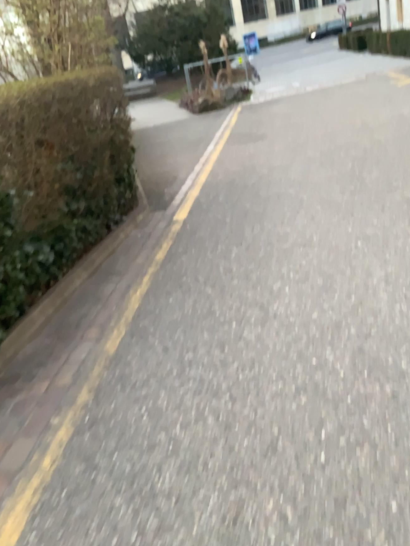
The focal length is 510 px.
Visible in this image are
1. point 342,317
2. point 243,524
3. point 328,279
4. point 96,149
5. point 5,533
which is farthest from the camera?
point 96,149

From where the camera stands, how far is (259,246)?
3.94m

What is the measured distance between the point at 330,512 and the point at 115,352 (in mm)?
1592

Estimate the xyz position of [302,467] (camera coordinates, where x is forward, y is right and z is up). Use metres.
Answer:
(1.83, 0.35, -0.69)

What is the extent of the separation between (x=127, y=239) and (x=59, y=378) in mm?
2128

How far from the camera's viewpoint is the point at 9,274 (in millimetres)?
3030

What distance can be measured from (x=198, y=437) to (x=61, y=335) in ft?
4.80

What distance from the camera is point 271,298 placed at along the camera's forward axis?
309 cm

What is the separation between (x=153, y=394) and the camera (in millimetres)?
2440

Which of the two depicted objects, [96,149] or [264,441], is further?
[96,149]

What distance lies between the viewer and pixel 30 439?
7.66ft

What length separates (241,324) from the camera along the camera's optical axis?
2888mm

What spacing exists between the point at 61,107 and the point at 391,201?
2730 millimetres

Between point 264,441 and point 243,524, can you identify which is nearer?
point 243,524

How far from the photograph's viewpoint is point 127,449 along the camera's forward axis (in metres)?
2.13

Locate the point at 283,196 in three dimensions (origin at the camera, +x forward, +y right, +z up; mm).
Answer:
(4958, 770, 747)

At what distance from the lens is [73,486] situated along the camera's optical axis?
6.58 ft

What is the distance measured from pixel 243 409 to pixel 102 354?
1.05 m

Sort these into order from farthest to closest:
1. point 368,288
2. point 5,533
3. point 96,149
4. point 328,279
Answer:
point 96,149, point 328,279, point 368,288, point 5,533

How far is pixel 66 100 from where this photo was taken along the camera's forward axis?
149 inches

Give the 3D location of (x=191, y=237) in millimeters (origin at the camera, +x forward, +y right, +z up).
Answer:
(4512, -121, 321)

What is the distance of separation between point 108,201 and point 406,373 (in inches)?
128

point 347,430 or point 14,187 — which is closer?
point 347,430
